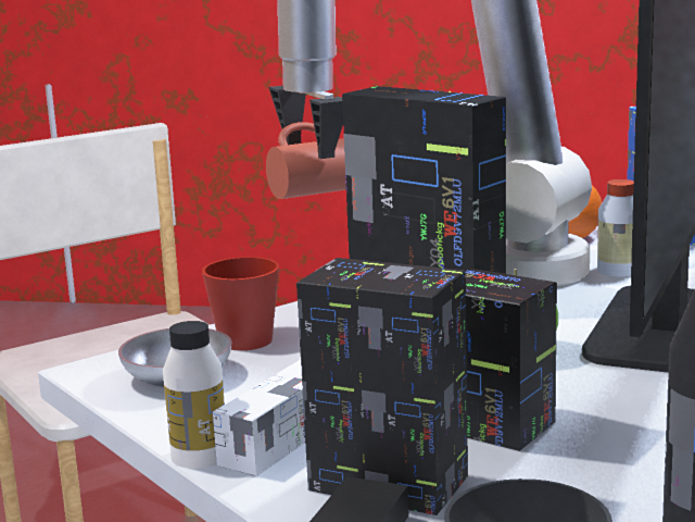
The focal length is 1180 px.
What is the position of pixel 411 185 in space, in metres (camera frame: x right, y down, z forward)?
(0.065, -0.078, 1.211)

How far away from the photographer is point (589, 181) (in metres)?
1.334

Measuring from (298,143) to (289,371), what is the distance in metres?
0.603

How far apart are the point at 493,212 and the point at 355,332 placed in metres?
0.420

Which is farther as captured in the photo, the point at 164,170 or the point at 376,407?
the point at 164,170

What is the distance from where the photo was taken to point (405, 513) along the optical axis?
818 mm

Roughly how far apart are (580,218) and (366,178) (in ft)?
1.051

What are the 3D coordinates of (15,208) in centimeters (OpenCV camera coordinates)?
(-61.7, -9.8, 218.8)

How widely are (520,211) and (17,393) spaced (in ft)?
3.644

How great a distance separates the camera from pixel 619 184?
1.309 meters

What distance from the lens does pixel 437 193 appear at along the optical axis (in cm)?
119.1

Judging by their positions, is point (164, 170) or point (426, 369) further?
point (164, 170)

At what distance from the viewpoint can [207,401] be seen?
89.8cm

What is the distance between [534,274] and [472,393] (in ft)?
1.282

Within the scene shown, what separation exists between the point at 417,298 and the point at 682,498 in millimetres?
210

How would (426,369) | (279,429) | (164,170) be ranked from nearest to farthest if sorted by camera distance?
(426,369) < (279,429) < (164,170)

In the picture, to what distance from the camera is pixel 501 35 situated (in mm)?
1262

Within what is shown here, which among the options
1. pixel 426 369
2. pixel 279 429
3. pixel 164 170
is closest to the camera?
pixel 426 369

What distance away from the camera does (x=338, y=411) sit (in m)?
0.836

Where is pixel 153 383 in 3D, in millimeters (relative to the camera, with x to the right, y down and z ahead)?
(-173, 109, 1051)

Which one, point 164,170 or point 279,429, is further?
point 164,170

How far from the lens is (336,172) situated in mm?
1465

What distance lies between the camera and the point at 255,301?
1.131 meters
